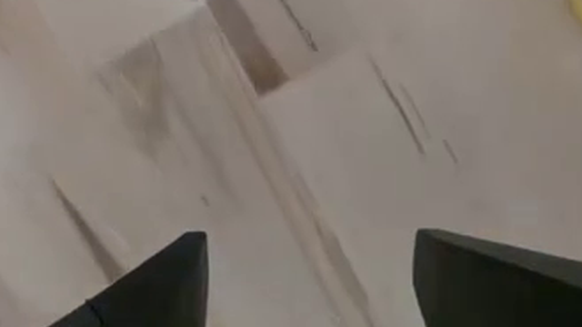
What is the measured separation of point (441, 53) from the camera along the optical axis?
16.9cm

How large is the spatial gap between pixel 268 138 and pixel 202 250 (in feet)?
0.26

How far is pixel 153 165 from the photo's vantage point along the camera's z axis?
175mm

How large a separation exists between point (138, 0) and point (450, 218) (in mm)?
114

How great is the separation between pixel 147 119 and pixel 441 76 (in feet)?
0.29

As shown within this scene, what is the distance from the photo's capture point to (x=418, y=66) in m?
0.17

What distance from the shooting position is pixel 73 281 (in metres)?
0.18

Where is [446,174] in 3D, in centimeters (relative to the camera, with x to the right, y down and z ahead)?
(4.6, 0.3, 17.4)

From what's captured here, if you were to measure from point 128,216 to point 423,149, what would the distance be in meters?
0.09

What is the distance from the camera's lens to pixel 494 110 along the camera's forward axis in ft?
0.56

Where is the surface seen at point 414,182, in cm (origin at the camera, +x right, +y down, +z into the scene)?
(3.7, 0.6, 17.5)

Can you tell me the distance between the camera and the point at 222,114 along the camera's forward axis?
0.564 feet

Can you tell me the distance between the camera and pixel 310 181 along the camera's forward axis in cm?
17.5

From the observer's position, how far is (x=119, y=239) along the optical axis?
7.03 inches

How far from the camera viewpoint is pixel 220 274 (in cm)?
18.0

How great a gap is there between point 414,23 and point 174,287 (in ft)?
0.38

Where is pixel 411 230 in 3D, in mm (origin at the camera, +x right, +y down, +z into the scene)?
(36, 20, 177)
